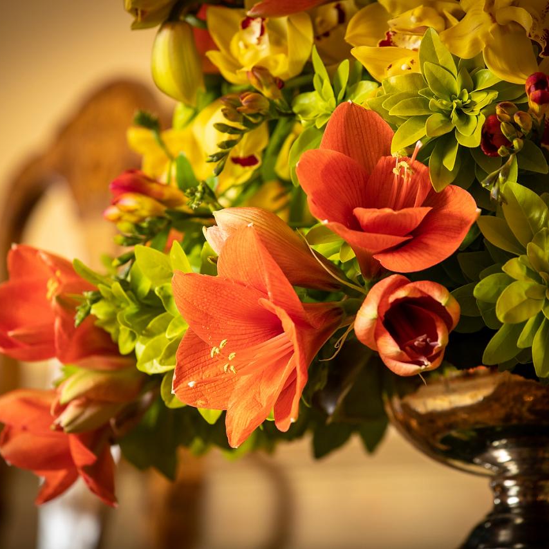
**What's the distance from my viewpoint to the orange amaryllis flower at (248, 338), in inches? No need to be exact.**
approximately 28 in

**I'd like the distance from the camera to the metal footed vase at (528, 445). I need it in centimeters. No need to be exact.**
approximately 83 cm

